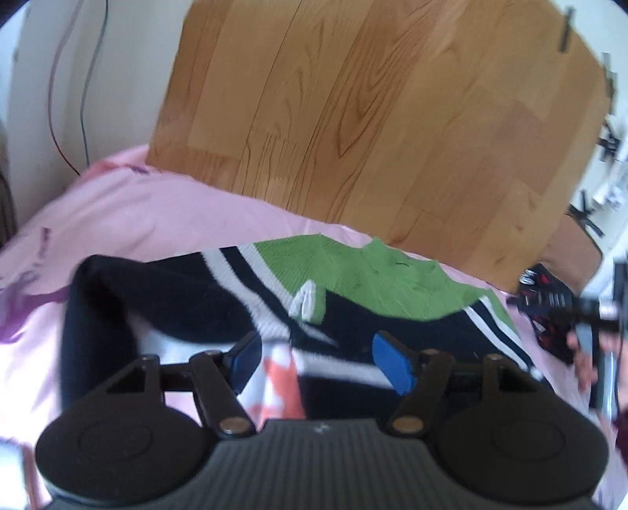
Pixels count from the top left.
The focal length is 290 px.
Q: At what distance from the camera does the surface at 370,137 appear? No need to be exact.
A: 39 cm
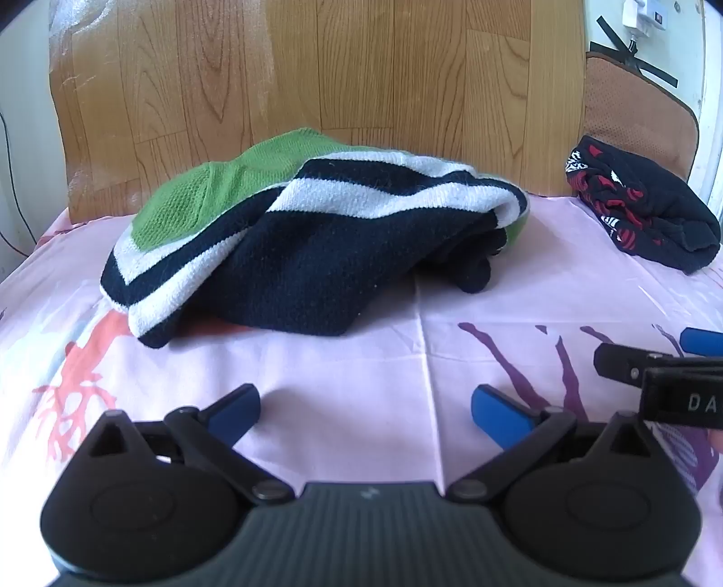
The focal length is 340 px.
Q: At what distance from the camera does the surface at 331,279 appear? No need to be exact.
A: 21 cm
